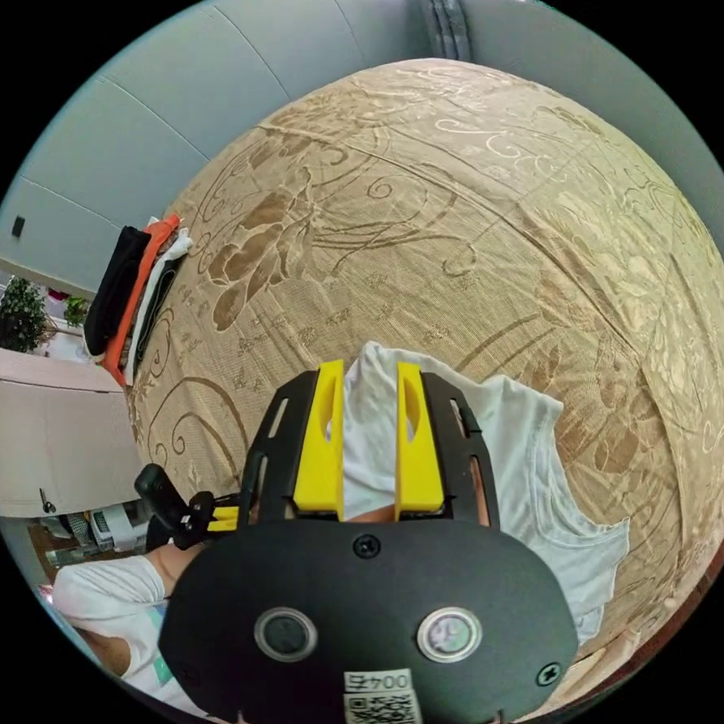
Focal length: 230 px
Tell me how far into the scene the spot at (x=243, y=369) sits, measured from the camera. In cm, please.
30.1
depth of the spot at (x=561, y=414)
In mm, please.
184
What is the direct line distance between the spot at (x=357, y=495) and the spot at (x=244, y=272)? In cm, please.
36.5
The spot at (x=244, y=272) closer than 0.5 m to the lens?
yes
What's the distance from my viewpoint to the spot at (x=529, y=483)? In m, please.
0.173
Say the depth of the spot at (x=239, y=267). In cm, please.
33.7
